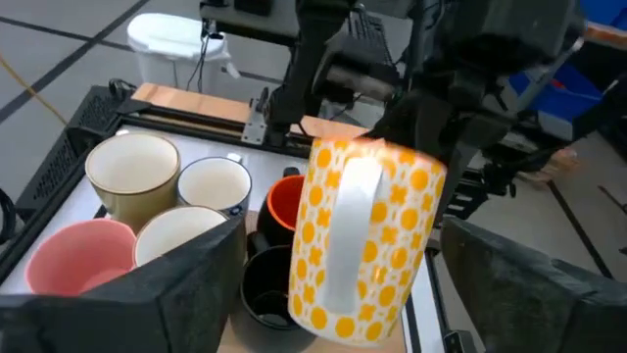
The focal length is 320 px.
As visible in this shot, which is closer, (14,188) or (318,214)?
(318,214)

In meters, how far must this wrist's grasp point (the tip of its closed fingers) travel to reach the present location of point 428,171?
0.068

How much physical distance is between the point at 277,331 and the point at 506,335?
233mm

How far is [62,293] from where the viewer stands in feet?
1.015

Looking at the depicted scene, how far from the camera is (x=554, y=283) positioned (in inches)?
2.43

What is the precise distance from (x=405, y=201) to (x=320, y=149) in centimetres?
4.9

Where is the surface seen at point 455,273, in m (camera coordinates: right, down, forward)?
(0.043, 0.028, 0.097)

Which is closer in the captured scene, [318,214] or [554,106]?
[318,214]

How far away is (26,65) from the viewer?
7.166 ft

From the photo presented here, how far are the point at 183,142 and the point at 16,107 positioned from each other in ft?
6.333

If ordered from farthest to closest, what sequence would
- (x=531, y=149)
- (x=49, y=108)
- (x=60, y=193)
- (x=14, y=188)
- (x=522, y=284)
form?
(x=49, y=108)
(x=14, y=188)
(x=60, y=193)
(x=531, y=149)
(x=522, y=284)

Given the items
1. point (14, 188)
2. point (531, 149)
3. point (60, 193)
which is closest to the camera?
point (531, 149)

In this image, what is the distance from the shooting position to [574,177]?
2732mm

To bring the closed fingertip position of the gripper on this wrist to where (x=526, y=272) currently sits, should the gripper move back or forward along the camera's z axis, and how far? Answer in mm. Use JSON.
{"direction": "back", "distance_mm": 41}

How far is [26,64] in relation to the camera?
86.31 inches

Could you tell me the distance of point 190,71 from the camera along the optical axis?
5.385ft

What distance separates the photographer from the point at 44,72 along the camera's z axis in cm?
217.5

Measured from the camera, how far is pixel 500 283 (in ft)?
0.252

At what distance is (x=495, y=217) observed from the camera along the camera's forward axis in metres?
2.195

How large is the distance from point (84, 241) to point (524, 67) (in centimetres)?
40.1

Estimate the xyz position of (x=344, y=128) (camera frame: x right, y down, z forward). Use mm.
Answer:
(82, -148, 922)

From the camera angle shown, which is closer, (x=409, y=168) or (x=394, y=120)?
(x=409, y=168)

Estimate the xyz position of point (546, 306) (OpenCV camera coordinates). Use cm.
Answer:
(4.7, 2.6, 6.4)

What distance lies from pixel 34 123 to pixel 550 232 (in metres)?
3.407

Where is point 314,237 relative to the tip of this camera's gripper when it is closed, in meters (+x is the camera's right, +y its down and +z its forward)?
(-0.011, 0.010, 0.049)

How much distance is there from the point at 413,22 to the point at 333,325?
0.219 meters

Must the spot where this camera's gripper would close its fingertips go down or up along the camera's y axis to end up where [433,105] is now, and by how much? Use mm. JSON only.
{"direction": "up", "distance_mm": 66}
